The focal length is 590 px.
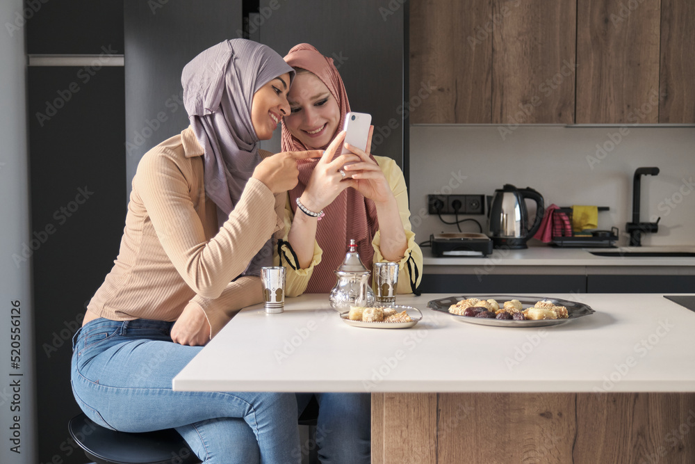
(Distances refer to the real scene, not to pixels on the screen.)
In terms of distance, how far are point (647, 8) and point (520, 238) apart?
1.12 meters

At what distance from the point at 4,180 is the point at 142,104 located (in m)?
0.51

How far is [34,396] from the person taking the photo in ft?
6.98

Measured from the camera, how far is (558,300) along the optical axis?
1289mm

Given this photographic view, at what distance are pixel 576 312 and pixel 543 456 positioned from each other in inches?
11.4

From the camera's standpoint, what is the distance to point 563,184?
2.91 metres

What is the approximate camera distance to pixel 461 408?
40.1 inches

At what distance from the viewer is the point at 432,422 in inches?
39.7

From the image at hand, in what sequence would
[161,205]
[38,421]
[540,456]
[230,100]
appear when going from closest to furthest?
[540,456] < [161,205] < [230,100] < [38,421]

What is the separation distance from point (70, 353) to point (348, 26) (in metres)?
1.60

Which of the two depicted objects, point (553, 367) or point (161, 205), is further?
point (161, 205)

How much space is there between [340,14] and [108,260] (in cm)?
126

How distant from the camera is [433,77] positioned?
254 cm

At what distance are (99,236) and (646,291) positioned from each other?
85.3 inches

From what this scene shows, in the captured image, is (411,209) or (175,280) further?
(411,209)

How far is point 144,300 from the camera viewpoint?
1.30m

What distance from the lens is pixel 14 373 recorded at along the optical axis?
6.56ft

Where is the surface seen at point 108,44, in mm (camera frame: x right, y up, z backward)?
(-900, 705, -2207)

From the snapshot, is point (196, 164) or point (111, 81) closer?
point (196, 164)

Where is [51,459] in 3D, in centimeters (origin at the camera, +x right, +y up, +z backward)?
(-111, -85, -220)

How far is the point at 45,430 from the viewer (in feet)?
7.22

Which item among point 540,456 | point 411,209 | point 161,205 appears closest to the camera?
point 540,456

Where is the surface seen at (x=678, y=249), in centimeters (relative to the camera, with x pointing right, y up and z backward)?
(157, -8, -279)
